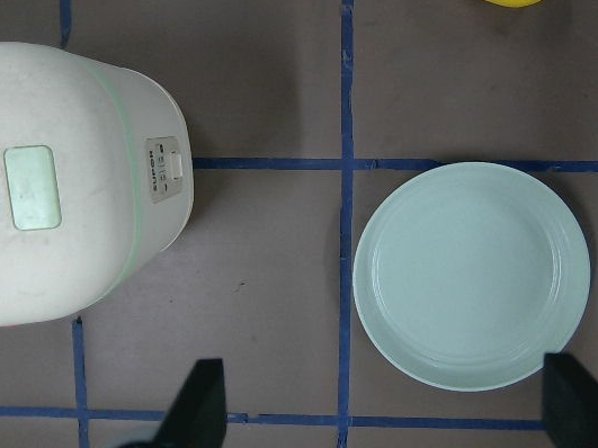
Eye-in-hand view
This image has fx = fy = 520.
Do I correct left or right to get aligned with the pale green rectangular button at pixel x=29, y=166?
Left

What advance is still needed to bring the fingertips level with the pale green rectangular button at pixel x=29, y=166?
~12.3 centimetres

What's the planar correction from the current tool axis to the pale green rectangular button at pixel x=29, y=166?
Left 17.8 centimetres / up 5.4 centimetres

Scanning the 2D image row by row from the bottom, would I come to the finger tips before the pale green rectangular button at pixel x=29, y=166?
Yes

